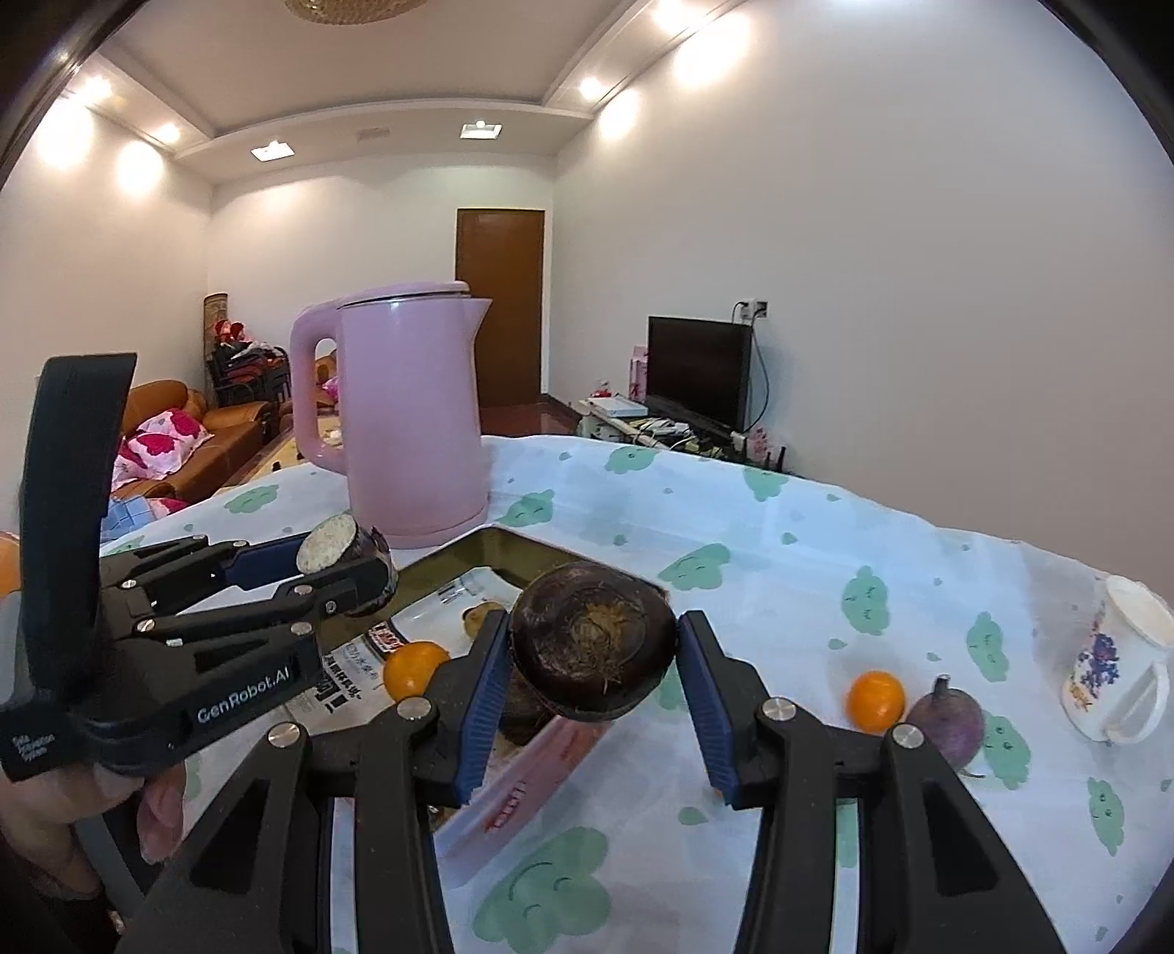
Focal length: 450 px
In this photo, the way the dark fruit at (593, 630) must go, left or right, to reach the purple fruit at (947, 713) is right.
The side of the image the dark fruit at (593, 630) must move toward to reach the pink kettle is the left.
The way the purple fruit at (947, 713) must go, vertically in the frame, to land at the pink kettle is up.
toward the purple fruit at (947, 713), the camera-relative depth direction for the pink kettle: closer
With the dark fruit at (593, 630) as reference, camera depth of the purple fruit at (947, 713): farther.
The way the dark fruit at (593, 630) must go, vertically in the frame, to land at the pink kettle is up.
